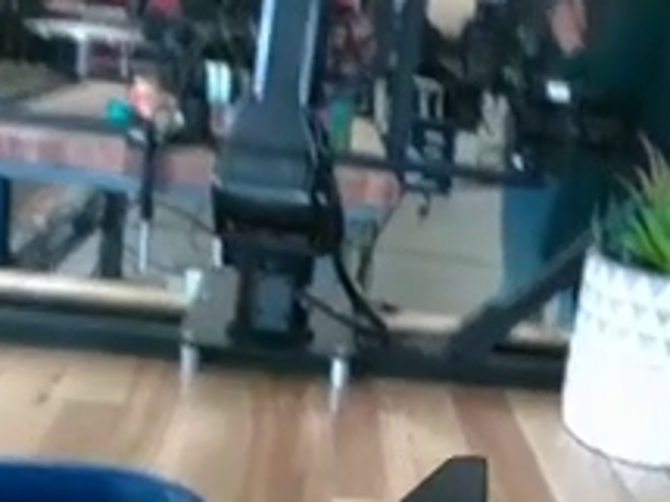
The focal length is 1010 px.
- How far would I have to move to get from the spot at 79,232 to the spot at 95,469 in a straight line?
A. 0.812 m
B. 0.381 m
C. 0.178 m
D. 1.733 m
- D
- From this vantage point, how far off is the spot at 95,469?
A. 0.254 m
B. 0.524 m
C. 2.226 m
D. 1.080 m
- B
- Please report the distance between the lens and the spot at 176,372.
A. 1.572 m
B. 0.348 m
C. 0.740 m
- C
